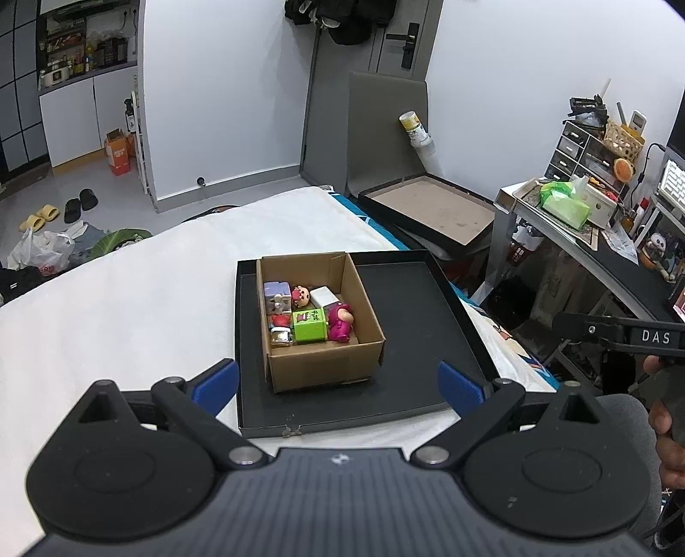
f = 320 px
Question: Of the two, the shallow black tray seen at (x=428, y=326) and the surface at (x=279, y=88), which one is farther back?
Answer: The surface at (x=279, y=88) is farther.

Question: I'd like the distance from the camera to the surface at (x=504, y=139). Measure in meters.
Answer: Maybe 0.897 m.

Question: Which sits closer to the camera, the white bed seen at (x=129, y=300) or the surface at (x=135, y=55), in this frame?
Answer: The white bed seen at (x=129, y=300) sits closer.

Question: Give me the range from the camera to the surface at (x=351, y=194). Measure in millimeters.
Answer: About 1011 mm from the camera.

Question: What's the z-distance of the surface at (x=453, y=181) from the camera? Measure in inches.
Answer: That's 44.5 in.

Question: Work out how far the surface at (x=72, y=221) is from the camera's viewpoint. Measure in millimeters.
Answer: Approximately 1343 mm.

